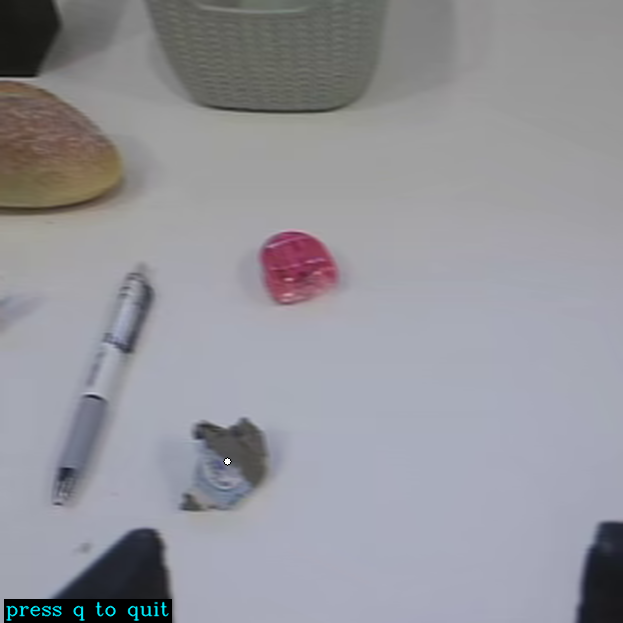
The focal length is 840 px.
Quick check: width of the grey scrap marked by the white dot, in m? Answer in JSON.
{"result_m": 0.033}
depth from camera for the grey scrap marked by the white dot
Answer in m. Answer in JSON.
{"result_m": 0.364}
